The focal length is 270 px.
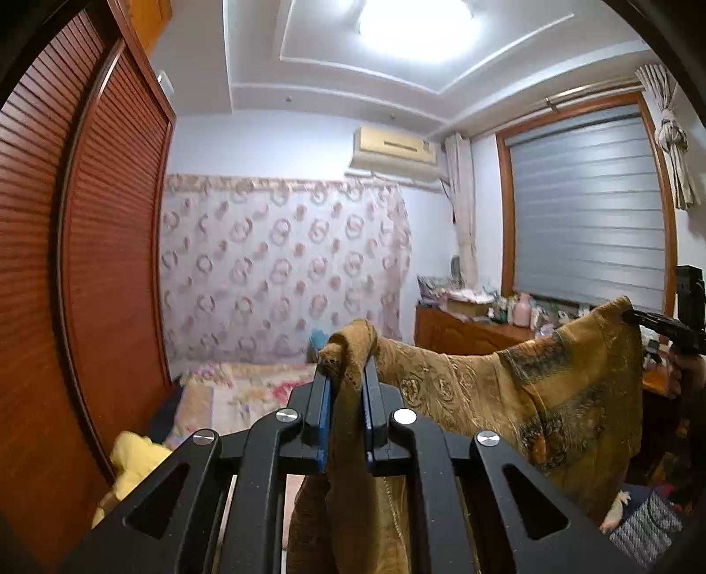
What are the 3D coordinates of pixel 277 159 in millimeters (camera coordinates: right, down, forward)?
(-562, -1151, 2023)

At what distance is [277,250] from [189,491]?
2.194 meters

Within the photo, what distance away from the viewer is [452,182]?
2308 mm

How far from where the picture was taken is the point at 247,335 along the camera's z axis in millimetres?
2132

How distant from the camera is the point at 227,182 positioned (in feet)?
6.288

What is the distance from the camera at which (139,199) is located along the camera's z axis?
80.1cm

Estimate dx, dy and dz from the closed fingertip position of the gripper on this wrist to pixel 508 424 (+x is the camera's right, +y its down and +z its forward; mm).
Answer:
(113, 53, 19)

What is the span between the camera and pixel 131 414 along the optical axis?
0.682m

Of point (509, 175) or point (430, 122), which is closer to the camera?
point (509, 175)

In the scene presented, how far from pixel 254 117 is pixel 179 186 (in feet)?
2.863

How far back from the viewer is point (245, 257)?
80.91 inches

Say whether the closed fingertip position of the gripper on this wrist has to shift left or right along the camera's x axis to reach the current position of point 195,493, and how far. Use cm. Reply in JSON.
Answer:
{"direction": "left", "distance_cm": 3.5}

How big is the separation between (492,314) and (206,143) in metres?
2.734

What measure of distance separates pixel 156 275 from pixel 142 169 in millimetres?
496

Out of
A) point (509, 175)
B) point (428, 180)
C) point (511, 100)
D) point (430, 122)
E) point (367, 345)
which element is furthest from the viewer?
point (428, 180)

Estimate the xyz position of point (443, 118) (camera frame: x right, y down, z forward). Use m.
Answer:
(0.909, -1.655, 2.022)

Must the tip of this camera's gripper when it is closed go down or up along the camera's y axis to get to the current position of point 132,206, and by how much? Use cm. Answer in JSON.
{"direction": "up", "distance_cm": 37.6}

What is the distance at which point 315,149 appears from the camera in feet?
6.905

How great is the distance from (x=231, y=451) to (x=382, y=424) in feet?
0.149

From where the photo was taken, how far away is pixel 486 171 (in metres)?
2.065

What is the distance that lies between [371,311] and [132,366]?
1968 millimetres

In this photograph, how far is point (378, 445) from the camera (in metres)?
0.070

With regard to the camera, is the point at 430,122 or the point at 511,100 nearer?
the point at 511,100

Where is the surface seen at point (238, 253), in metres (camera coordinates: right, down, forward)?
(-0.848, -0.346, 2.030)

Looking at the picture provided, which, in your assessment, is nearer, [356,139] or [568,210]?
[568,210]

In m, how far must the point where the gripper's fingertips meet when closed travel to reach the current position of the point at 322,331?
2.234

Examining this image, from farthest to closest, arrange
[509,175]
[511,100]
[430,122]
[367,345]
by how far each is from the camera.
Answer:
[430,122] > [509,175] > [511,100] > [367,345]
